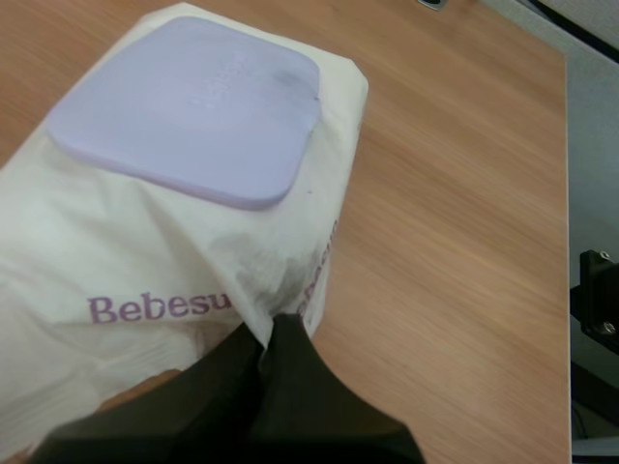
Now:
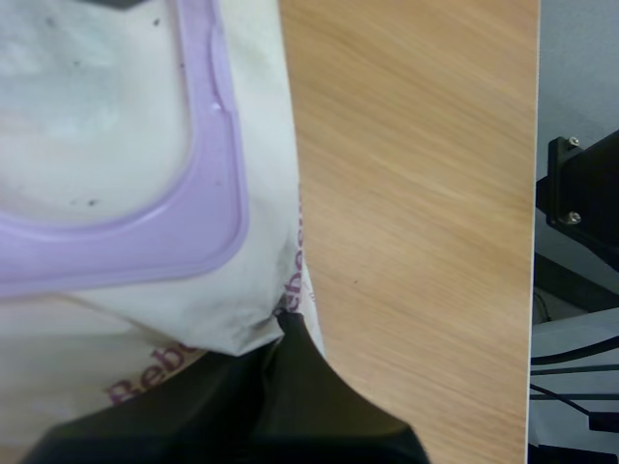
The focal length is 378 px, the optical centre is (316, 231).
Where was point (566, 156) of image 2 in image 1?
[598, 267]
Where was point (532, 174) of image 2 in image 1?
[565, 283]
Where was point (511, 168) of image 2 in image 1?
[545, 275]
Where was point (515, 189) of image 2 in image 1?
[549, 295]
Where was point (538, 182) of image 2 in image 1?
[571, 290]
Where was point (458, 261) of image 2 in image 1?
[498, 358]
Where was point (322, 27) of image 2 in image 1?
[382, 143]
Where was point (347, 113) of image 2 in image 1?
[401, 216]
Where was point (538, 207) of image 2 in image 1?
[572, 315]
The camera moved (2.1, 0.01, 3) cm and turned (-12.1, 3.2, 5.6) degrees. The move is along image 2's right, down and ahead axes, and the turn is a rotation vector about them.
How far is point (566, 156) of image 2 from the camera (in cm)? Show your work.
Match in image 1: (598, 267)
Lens distortion: small
Corrected for the turn = (598, 267) rotated by (12.1, -3.2, -5.6) degrees = (567, 161)
Shift in y = 161 - 156 = 5 px, too small to triangulate
Depth ≈ 27.1 cm
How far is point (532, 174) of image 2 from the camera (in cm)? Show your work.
Match in image 1: (565, 283)
Lens distortion: small
Corrected for the turn = (565, 283) rotated by (12.1, -3.2, -5.6) degrees = (536, 180)
Shift in y = 180 - 174 = 6 px, too small to triangulate
Depth ≈ 25.2 cm
